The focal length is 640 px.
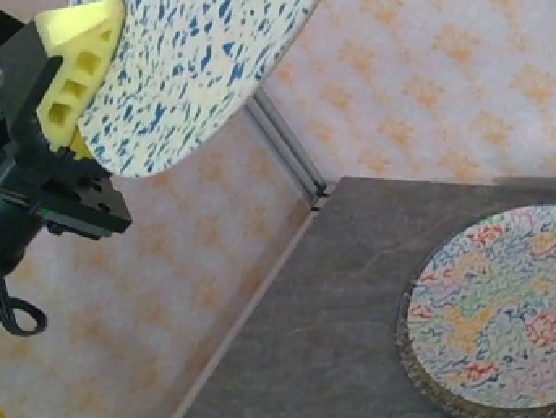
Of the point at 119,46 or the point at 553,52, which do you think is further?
the point at 553,52

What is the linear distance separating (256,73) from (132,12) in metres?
0.115

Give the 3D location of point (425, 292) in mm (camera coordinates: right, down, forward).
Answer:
(168, 95, 722)

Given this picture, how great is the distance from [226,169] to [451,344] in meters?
0.435

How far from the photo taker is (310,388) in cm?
75.8

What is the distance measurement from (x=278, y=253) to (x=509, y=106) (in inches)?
18.05

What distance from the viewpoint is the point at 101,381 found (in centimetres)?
84.1

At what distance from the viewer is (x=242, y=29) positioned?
174mm

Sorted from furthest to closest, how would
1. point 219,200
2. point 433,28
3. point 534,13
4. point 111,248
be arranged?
point 219,200 > point 111,248 > point 433,28 > point 534,13

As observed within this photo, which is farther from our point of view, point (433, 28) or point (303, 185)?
point (303, 185)

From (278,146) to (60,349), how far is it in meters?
0.434

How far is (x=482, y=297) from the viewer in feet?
2.253

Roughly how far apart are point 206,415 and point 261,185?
360 mm

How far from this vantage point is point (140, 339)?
0.874 meters

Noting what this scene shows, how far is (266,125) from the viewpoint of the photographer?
97.1 centimetres

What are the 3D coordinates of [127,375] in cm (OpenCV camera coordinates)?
(-20.5, 22.5, 86.5)

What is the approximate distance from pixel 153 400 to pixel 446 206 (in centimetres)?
48.8

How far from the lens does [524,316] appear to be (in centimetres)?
64.2

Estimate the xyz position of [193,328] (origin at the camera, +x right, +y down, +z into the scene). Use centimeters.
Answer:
(-12.4, 17.4, 93.5)

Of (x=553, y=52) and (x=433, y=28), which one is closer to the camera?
(x=553, y=52)

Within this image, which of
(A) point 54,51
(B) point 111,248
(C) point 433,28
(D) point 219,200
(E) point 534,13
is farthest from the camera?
(D) point 219,200

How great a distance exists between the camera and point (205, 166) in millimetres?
923

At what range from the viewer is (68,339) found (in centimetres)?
80.3
